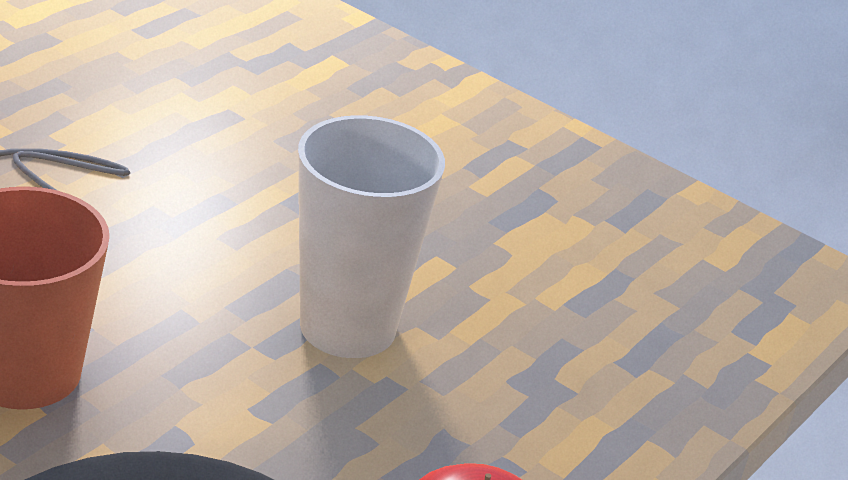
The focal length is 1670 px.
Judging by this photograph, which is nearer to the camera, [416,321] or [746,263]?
[416,321]

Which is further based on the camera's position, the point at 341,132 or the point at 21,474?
the point at 341,132

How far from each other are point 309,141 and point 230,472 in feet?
0.568

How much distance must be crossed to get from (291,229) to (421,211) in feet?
0.504

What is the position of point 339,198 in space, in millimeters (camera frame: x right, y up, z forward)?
(-40, 20, 791)

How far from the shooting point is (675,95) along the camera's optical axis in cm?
256.6

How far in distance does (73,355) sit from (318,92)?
1.092 ft

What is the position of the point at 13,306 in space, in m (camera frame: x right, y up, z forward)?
(-0.184, -0.030, 0.745)

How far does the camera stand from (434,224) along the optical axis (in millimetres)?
966

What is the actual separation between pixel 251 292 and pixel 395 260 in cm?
10.7

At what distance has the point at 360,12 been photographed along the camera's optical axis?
116.4 centimetres

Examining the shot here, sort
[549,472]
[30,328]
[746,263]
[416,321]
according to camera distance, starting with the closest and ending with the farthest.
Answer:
[30,328], [549,472], [416,321], [746,263]

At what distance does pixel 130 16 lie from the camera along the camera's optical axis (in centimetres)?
111.6

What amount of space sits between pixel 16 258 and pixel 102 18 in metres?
0.336

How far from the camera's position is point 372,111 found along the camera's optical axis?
3.473 feet

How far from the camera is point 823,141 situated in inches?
98.91

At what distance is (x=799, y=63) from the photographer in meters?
2.708

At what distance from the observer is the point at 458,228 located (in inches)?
38.02

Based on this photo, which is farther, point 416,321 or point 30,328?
point 416,321

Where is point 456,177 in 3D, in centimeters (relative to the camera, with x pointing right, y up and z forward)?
(2.0, 3.8, 100.9)

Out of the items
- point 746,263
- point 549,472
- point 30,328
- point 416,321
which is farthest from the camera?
point 746,263

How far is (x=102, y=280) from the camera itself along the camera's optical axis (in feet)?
2.893

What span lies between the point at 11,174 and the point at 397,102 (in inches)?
10.05
